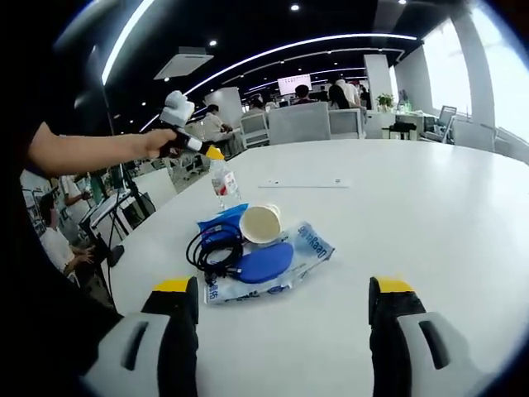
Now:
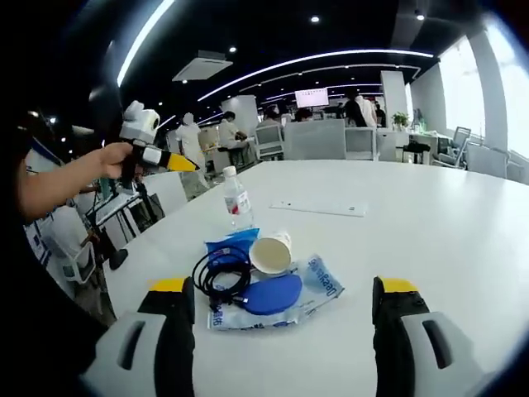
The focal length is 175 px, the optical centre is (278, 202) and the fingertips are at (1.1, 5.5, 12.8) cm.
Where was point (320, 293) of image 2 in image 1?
[311, 256]
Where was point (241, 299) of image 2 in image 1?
[235, 270]
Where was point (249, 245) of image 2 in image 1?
[239, 218]
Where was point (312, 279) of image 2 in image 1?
[302, 244]
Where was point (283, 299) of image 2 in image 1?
[275, 267]
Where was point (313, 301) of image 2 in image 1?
[305, 264]
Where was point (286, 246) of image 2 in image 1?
[274, 214]
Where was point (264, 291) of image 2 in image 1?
[256, 261]
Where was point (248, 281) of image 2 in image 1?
[240, 254]
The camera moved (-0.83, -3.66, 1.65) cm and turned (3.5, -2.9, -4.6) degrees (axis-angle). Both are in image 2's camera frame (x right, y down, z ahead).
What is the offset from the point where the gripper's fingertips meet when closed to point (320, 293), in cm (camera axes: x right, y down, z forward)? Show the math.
Same point in image 1: (311, 256)
Lens distortion: too large to triangulate
Estimated depth ≈ 25.2 cm
Right of the camera ≈ 6.7 cm
Down from the camera ≈ 14.8 cm
From the fingertips = (right, down, depth) − fingertips = (6.7, 14.8, 25.2) − (1.1, 5.5, 12.8) = (5.6, 9.3, 12.4) cm
Between the fingers? no
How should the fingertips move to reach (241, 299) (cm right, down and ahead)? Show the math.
Same point in image 1: (235, 270)
Lens distortion: too large to triangulate
Estimated depth ≈ 26.1 cm
Right of the camera ≈ -6.3 cm
Down from the camera ≈ 16.7 cm
From the fingertips = (right, down, depth) − fingertips = (-6.3, 16.7, 26.1) − (1.1, 5.5, 12.8) = (-7.4, 11.2, 13.3) cm
Between the fingers? no
